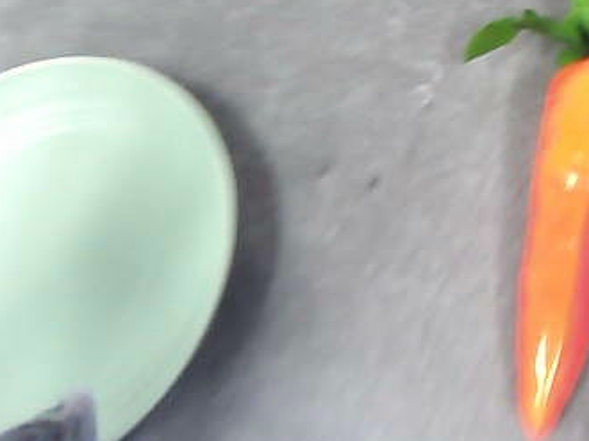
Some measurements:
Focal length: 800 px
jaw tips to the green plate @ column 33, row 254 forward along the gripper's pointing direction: 23 centimetres
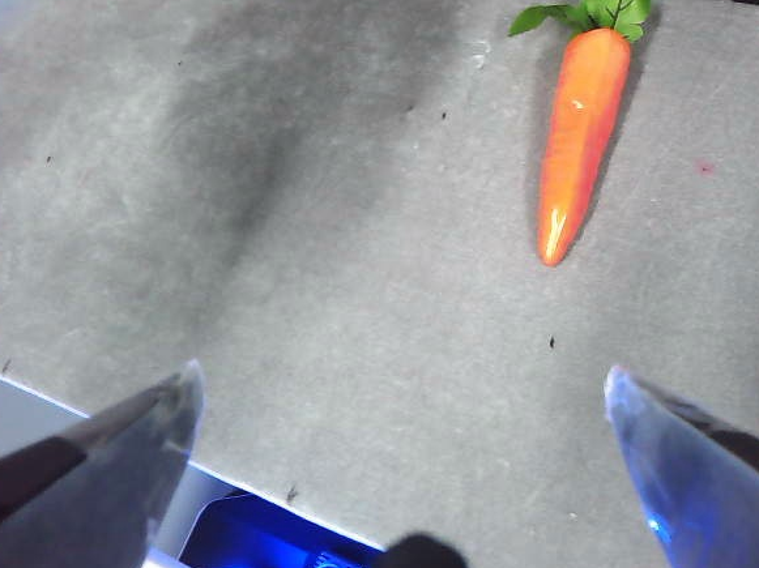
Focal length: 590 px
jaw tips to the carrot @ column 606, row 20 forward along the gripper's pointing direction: 27 centimetres
